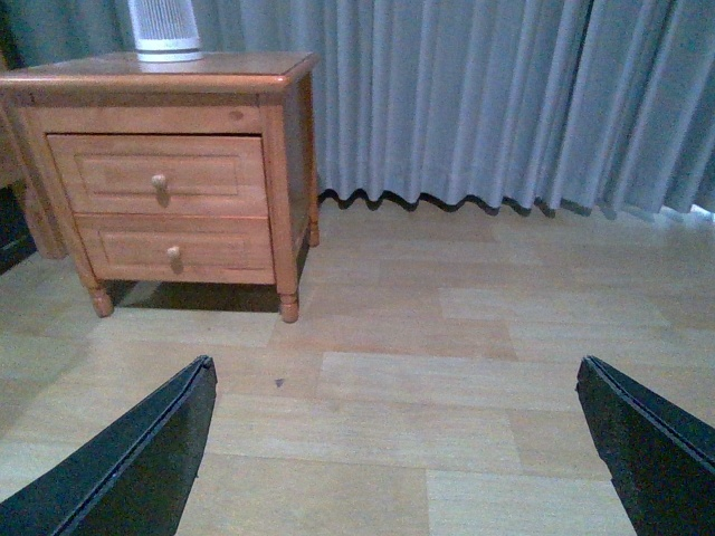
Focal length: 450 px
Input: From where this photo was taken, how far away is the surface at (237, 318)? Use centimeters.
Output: 98.3 cm
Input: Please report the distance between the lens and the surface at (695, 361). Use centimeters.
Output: 87.4 cm
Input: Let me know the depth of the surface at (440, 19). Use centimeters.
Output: 109.7 cm
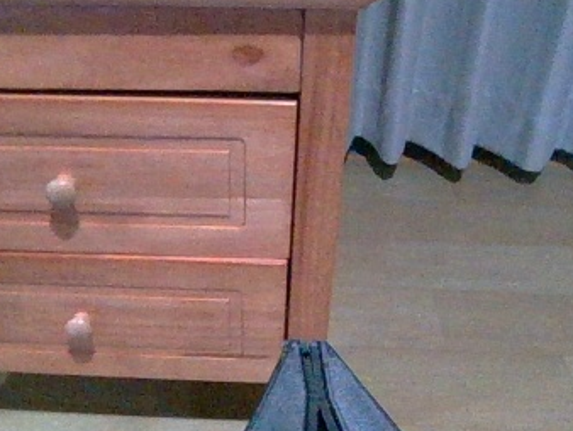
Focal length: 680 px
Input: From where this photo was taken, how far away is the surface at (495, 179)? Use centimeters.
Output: 125.0 cm
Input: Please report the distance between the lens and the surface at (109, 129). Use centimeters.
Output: 53.0 cm
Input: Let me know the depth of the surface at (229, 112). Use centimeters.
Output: 52.3 cm
